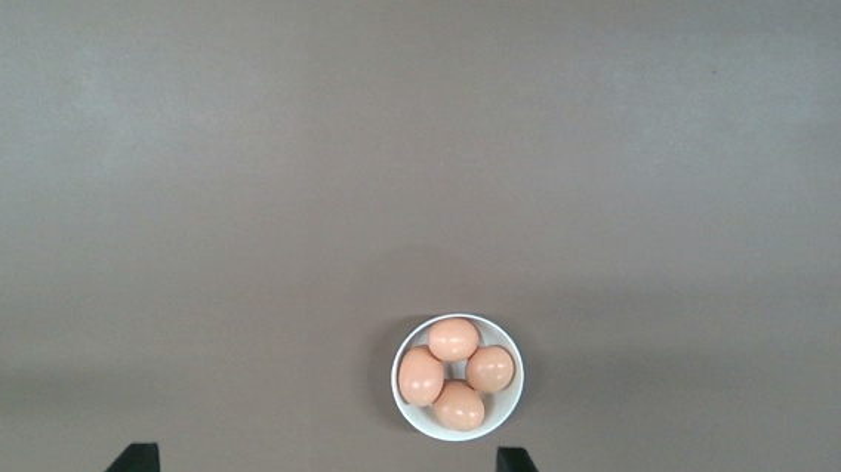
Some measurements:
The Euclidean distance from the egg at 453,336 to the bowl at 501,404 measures 0.083 m.
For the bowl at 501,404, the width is 0.120 m.
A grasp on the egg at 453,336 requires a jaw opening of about 0.044 m.
